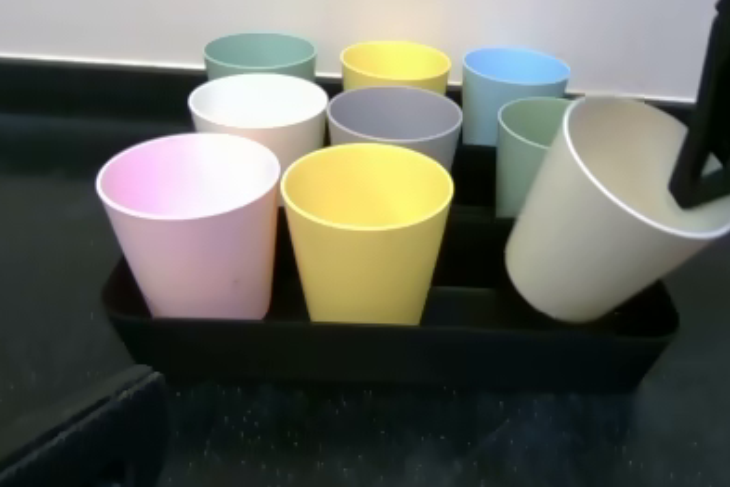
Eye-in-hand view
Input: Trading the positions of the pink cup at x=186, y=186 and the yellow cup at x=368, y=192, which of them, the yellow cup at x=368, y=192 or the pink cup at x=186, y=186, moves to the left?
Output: the yellow cup
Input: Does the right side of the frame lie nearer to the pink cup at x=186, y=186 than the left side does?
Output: no
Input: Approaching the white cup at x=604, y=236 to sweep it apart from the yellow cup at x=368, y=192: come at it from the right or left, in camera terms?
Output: left
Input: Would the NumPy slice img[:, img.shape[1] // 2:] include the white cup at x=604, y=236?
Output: yes
